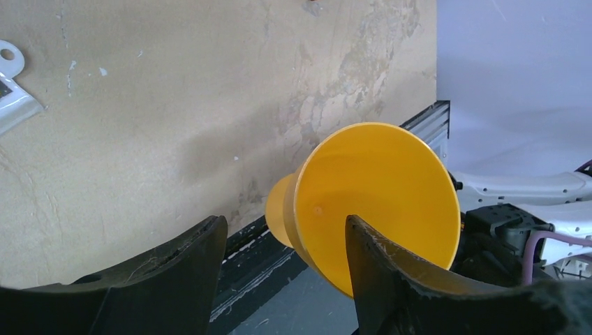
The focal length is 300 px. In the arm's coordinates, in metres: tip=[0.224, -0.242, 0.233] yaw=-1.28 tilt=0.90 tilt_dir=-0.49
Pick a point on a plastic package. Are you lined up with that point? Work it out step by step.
Plastic package: pixel (19, 105)
Spot straight below the gripper: (284, 220)
Gap right in the image ~ -0.092 m
Gap up in the image ~ 0.053 m
Image right, in the arm's axes = (cos(yaw), sin(yaw)) = (cos(-1.28), sin(-1.28)) = (0.287, -0.958)
Image up, in the arm's axes = (-sin(yaw), cos(yaw)) = (0.958, 0.287)
Move = gap right * image right + gap up * image up = -0.092 * (0.287, -0.958) + 0.053 * (0.958, 0.287) = (0.024, 0.103) m
Target = tip + move = (0.224, -0.242) + (0.024, 0.103) = (0.248, -0.139) m
Distance to move = sqrt(0.024**2 + 0.103**2) = 0.106 m
Lined up (within 0.02 m)? 0.106 >= 0.02, so no
